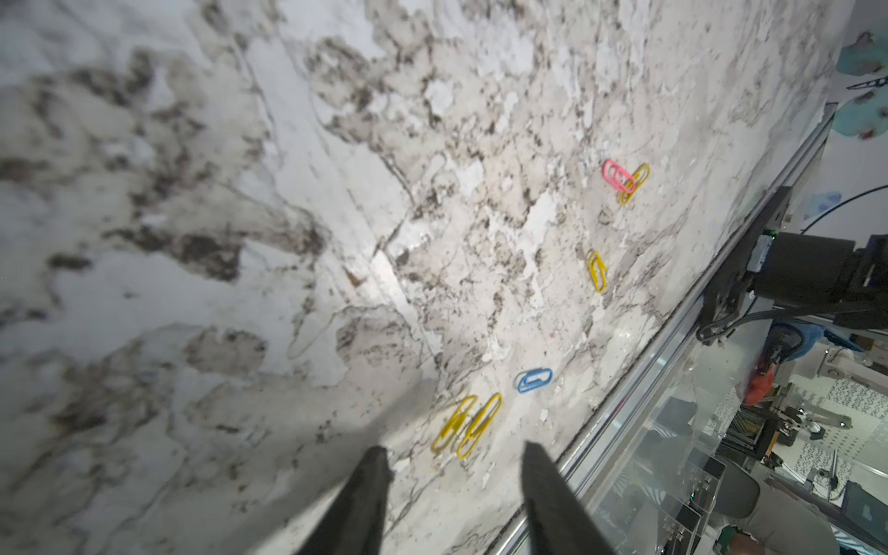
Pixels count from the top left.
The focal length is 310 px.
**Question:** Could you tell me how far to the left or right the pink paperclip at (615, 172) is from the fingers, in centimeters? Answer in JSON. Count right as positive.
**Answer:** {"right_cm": 7.5}

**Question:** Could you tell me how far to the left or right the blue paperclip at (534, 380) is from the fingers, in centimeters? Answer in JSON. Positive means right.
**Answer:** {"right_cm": 4.1}

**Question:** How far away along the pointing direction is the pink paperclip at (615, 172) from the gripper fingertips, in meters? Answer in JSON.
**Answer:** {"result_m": 0.084}

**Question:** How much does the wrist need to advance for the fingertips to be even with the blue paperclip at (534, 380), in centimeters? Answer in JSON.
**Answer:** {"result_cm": 5.0}

